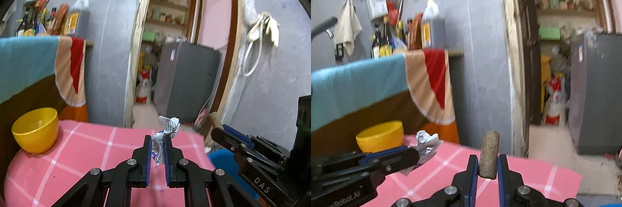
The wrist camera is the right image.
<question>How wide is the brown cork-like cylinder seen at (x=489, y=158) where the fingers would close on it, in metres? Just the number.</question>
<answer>0.013</answer>
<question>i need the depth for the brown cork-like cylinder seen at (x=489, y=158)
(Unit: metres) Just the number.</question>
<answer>0.114</answer>
